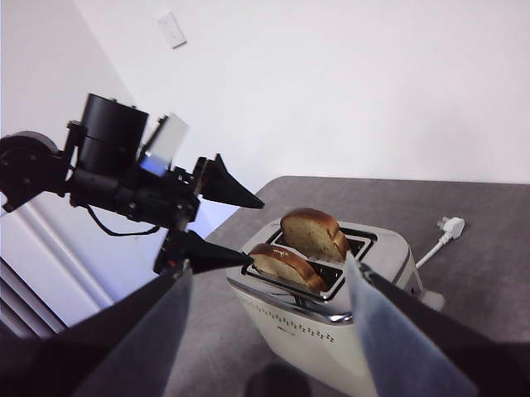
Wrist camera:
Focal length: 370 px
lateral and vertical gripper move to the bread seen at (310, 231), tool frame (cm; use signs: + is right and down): 5, 15
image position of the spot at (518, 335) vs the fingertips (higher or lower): lower
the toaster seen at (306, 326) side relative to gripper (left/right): right
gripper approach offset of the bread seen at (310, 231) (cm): 34
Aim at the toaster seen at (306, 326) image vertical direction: down
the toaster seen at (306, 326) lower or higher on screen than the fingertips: lower
